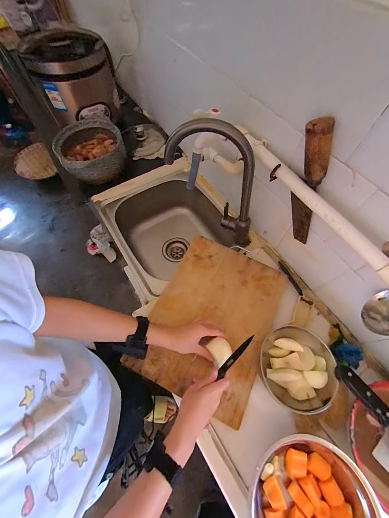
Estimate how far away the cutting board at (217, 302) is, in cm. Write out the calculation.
Endpoints: (255, 260), (179, 396)
Real size ≈ 38.3 cm
Apparent size = √((255 - 179)² + (396 - 260)²) = 156 px
Focal length ≈ 210 px
Distance = focal length × real size / apparent size = 210 × 38.3 / 156 = 51.6 cm
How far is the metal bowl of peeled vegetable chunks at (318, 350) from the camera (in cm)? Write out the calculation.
Endpoints: (299, 327), (299, 414)
Real size ≈ 18.4 cm
Apparent size = 414 - 327 = 87 px
Distance = focal length × real size / apparent size = 210 × 18.4 / 87 = 44.4 cm
